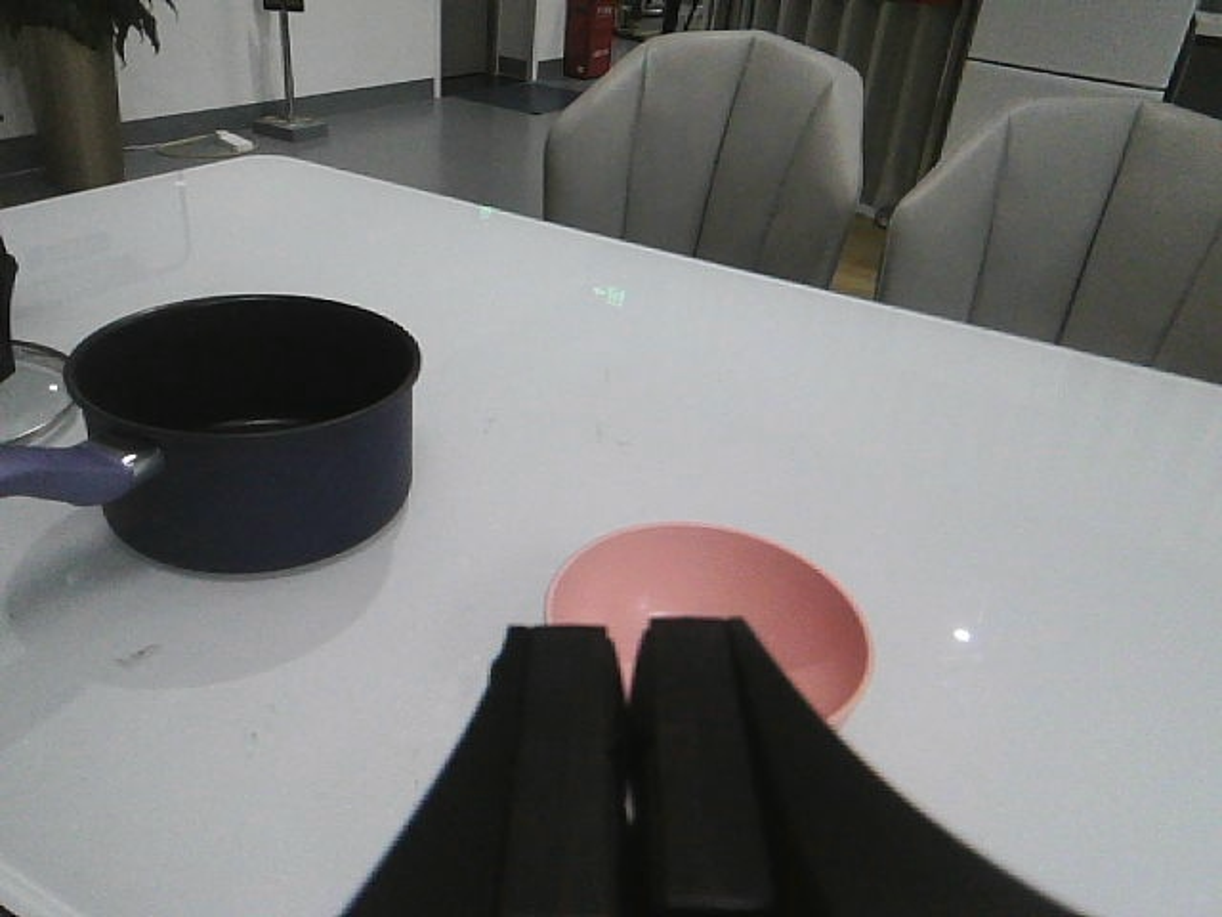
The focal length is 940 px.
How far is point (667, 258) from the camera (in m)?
0.969
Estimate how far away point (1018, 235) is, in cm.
123.4
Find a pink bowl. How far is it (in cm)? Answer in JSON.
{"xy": [638, 574], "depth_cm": 44.0}
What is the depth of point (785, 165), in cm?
135.1
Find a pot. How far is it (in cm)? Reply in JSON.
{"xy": [249, 447], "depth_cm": 43.1}
